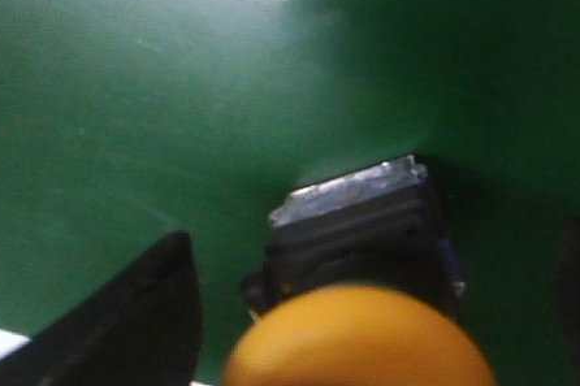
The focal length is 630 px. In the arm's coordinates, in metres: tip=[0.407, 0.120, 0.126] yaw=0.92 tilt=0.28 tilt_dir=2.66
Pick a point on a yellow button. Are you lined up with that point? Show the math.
Yellow button: pixel (345, 356)
Where the gripper would land: (384, 274)
Error right in the picture: about -0.004 m
Error up in the picture: about 0.001 m
Picture right, in the arm's axes = (cos(yaw), sin(yaw)) = (cos(0.92), sin(0.92)) = (0.606, 0.796)
Picture up, in the arm's axes = (-sin(yaw), cos(yaw)) = (-0.796, 0.606)
Move = error right * picture right + error up * picture up = -0.004 * (0.606, 0.796) + 0.001 * (-0.796, 0.606) = (-0.003, -0.003) m
Target = tip + move = (0.407, 0.120) + (-0.003, -0.003) = (0.404, 0.117) m
Length of the move = sqrt((-0.003)^2 + (-0.003)^2) = 0.004 m
Lined up (within 0.02 m)? 0.004 < 0.02, so yes
